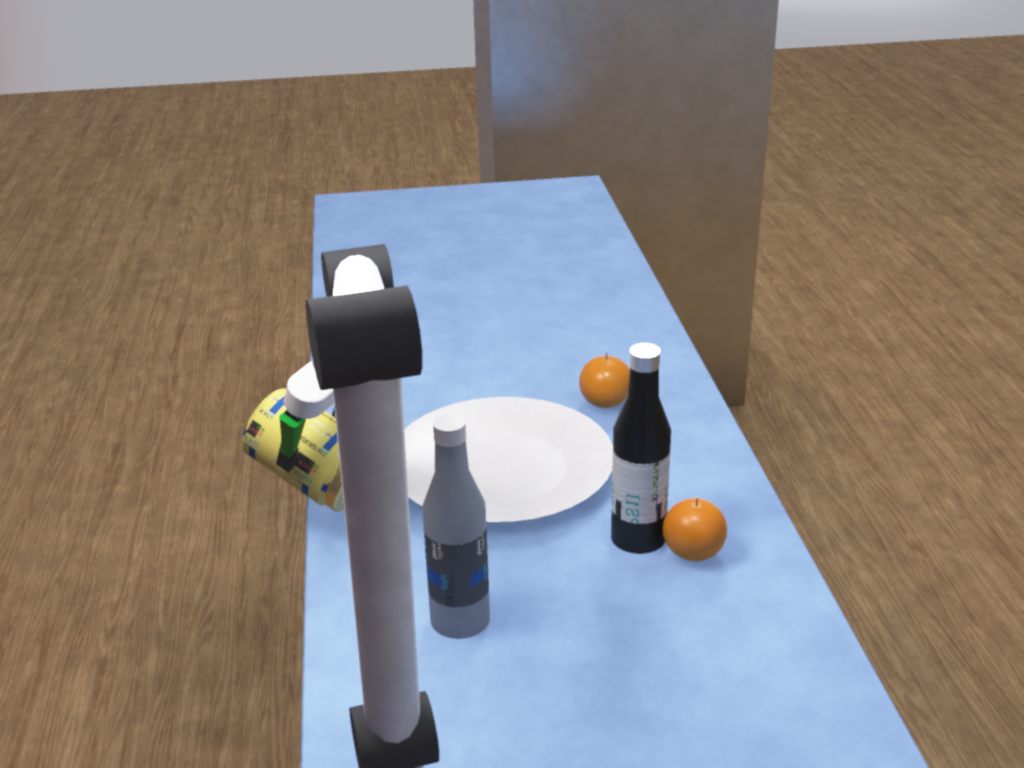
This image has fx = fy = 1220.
Which is farther from the spot the photo was taken from, pixel (641, 465) or the plate at pixel (517, 455)?
Answer:
The plate at pixel (517, 455)
Quick one: depth of pixel (625, 477)?
Answer:
4 ft
Which of these is closer to the viewer: pixel (779, 307) or the bottle at pixel (455, 537)?
Answer:
The bottle at pixel (455, 537)
